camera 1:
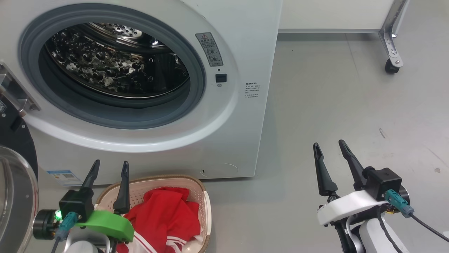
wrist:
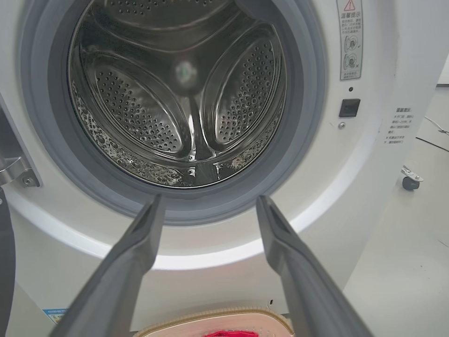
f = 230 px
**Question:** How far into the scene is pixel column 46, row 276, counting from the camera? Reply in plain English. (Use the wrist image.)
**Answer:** Roughly 12.9 inches from the viewpoint.

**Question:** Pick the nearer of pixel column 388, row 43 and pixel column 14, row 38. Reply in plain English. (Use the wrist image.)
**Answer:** That would be pixel column 14, row 38.

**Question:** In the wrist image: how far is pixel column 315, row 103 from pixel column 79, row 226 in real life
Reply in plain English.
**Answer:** Looks like 14.3 inches.

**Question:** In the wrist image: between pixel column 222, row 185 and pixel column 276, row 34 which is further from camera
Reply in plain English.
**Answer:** Pixel column 222, row 185 is the farther one.

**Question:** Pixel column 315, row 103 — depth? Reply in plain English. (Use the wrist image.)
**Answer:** 11.3 inches, roughly.

